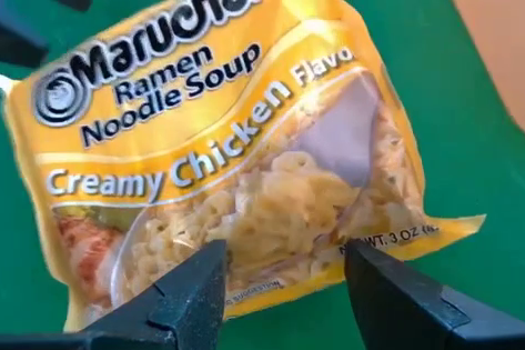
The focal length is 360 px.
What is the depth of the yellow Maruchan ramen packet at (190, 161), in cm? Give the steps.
Physical span ≈ 12.7 cm
Endpoints: (36, 208), (399, 100)
Apparent span = sqrt((399 - 36)^2 + (208 - 100)^2) = 379 px
Distance from the camera = focal length * physical span / apparent span = 360 * 12.7 / 379 = 12.1 cm
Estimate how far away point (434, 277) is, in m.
0.126
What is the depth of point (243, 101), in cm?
11.4
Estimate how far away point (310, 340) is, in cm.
13.2
